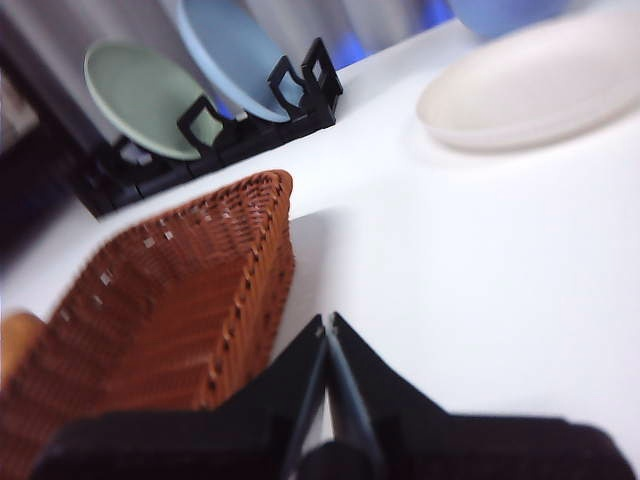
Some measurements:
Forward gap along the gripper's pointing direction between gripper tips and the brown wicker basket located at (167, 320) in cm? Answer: 21.8 cm
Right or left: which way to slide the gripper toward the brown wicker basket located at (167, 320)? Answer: left
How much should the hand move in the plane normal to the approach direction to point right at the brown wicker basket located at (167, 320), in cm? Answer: 13.2 cm to the left and 12.5 cm down
